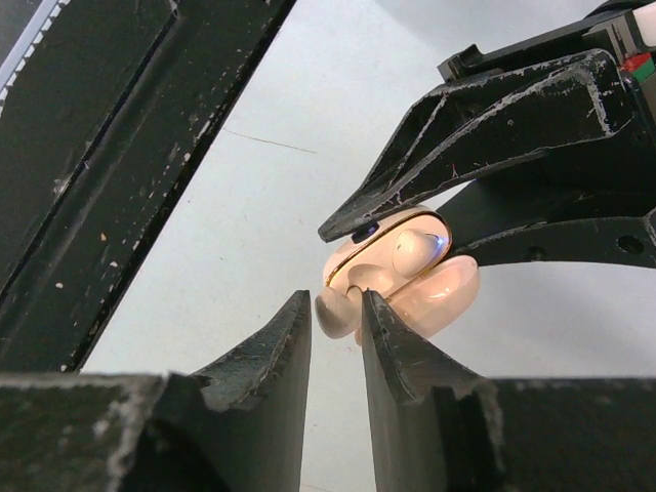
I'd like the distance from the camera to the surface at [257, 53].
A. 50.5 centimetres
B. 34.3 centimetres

B. 34.3 centimetres

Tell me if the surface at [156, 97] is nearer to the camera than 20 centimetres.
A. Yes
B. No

B. No

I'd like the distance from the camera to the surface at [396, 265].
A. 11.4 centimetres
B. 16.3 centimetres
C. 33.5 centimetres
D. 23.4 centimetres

B. 16.3 centimetres

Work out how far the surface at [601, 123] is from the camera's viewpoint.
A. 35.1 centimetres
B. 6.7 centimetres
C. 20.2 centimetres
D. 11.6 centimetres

D. 11.6 centimetres

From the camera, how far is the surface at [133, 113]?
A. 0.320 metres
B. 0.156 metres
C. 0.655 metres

A. 0.320 metres

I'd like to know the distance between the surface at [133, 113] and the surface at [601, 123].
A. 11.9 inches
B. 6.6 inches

A. 11.9 inches

